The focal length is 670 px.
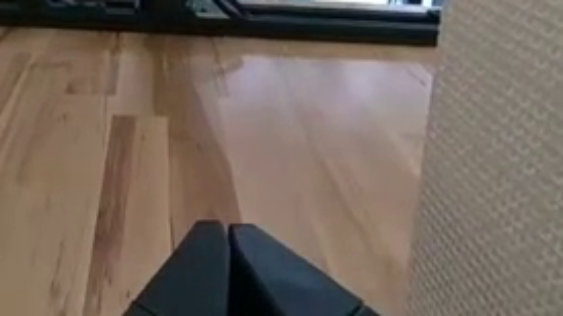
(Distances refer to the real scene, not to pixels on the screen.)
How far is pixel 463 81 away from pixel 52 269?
24.3 centimetres

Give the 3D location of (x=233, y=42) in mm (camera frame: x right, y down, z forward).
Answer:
(-55, -128, 732)

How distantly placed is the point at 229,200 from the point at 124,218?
71 millimetres

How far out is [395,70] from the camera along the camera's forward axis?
2.319ft

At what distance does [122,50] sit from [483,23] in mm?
536

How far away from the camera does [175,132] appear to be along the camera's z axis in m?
0.51

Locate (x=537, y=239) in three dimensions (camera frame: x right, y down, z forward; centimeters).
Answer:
(5.8, 1.9, 16.7)

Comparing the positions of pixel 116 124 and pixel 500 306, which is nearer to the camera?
pixel 500 306

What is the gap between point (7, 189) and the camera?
0.41m

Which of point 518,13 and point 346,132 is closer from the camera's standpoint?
point 518,13

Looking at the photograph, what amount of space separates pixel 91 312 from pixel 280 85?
35.3cm

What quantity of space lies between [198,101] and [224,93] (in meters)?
0.03

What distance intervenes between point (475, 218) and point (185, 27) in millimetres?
587

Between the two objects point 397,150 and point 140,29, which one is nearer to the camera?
point 397,150

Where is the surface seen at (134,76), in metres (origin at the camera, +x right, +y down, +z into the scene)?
(-0.137, -0.075, 0.604)

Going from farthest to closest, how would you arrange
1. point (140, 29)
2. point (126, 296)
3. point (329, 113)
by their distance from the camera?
point (140, 29), point (329, 113), point (126, 296)

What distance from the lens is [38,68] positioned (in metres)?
0.59

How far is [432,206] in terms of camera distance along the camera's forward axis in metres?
0.23

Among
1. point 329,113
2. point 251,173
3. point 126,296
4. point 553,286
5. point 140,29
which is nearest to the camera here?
point 553,286

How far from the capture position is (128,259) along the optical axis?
36.4 centimetres

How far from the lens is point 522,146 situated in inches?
6.69

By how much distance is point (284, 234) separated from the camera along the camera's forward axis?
0.41 metres

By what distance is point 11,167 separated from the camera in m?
0.43
